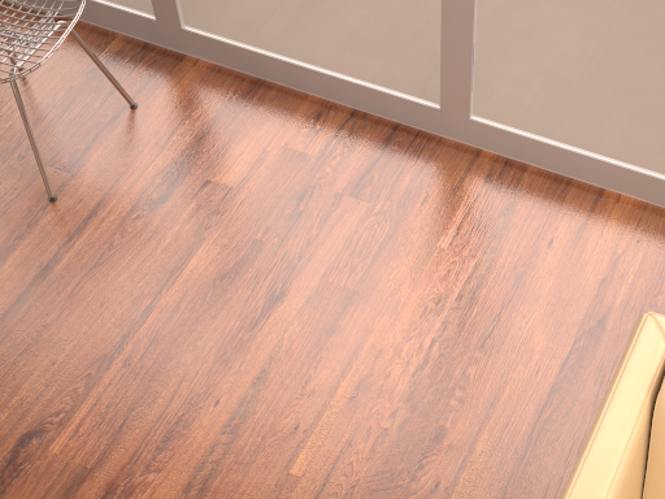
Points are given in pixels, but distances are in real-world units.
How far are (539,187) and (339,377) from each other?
2.94ft

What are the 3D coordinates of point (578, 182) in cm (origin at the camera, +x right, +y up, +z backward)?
(74, 20, -345)

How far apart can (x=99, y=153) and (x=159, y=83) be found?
350 millimetres

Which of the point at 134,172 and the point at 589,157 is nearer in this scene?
the point at 589,157

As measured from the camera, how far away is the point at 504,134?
136 inches

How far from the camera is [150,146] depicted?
144 inches

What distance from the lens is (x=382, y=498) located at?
281 centimetres

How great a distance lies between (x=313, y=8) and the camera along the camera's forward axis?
3476mm

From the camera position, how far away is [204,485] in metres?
2.87

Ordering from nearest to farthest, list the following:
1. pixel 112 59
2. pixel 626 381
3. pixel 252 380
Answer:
1. pixel 626 381
2. pixel 252 380
3. pixel 112 59

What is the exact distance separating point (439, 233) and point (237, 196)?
0.63 meters

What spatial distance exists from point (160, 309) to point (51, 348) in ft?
1.02

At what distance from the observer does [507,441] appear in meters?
2.89

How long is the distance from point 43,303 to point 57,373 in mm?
252

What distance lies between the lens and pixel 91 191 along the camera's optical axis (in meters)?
3.55

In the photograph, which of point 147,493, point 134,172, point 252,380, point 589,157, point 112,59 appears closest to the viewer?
point 147,493

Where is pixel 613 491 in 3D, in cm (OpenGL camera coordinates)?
(48, -41, -192)

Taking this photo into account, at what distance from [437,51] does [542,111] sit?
350 millimetres

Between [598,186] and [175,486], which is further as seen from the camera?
[598,186]

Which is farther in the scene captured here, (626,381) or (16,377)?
(16,377)

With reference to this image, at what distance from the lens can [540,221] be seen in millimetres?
3359

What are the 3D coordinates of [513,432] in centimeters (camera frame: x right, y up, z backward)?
(47, -47, -291)

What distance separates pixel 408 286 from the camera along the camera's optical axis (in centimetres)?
324
